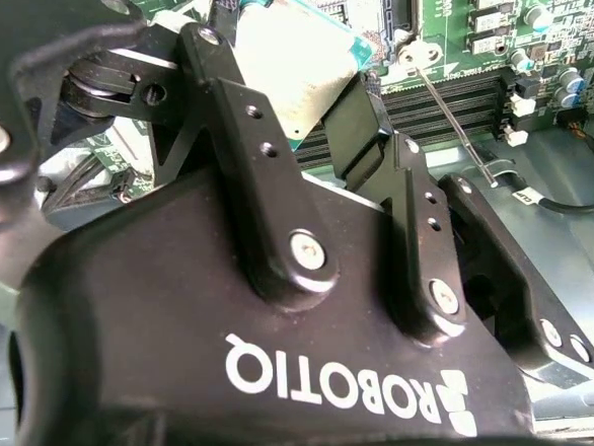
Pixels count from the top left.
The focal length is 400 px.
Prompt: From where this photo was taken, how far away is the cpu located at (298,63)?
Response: about 14.8 centimetres

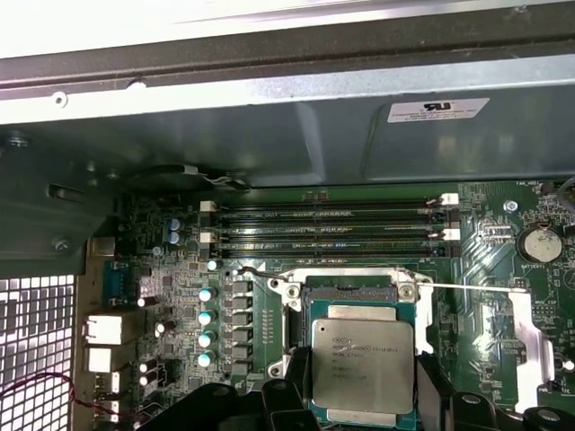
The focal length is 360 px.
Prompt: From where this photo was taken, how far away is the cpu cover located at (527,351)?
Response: about 16.2 centimetres

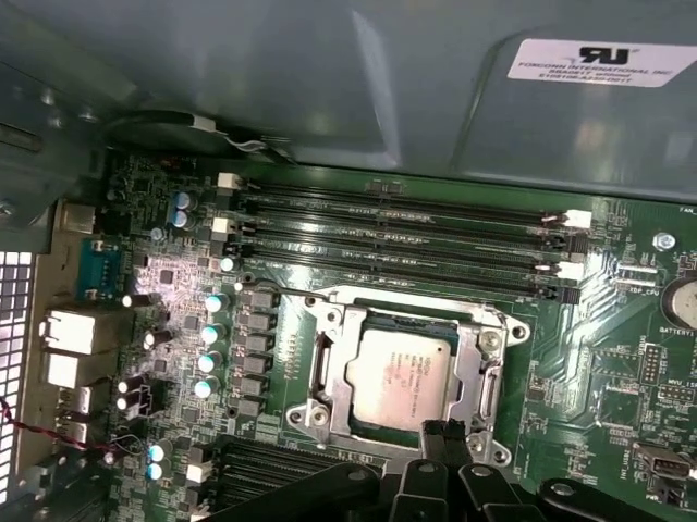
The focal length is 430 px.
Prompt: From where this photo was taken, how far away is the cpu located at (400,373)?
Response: about 18.7 centimetres

